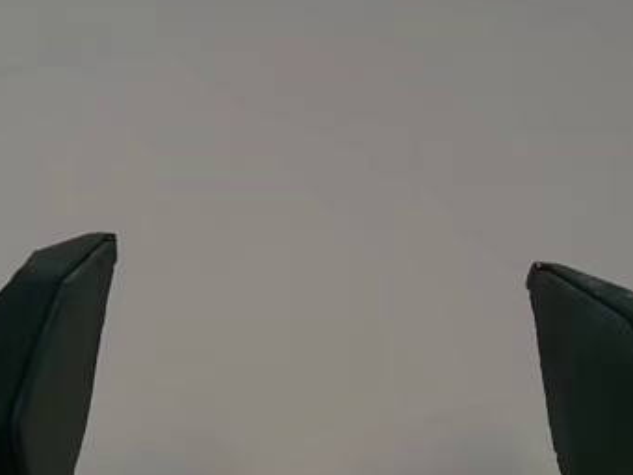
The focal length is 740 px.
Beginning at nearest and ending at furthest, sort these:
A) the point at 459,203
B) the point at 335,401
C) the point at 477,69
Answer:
1. the point at 335,401
2. the point at 459,203
3. the point at 477,69

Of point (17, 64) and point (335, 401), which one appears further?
point (17, 64)

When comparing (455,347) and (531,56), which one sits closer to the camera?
(455,347)

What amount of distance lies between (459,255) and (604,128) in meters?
0.101

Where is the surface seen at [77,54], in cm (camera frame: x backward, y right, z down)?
(-39.8, -13.2, -10.1)

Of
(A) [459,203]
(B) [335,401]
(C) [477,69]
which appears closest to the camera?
(B) [335,401]

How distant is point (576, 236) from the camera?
0.252 meters

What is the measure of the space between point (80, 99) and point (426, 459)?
25.7 cm

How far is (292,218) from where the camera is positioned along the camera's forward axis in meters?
0.271

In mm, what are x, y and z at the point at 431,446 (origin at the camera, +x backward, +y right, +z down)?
(-192, 30, 54)

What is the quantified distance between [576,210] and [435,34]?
158 mm

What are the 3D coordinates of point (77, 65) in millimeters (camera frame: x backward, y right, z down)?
(-387, -128, -92)

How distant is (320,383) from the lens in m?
0.210

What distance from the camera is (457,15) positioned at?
1.316ft

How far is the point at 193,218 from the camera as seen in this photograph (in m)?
0.276

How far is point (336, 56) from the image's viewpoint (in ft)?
1.227

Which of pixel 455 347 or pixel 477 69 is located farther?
pixel 477 69

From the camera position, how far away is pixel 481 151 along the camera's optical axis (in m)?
0.296

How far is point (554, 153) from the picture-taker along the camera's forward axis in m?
0.291

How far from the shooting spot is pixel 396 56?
36.9 cm

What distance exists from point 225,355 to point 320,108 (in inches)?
5.88

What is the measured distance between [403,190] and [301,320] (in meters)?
0.076

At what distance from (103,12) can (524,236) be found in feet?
0.997
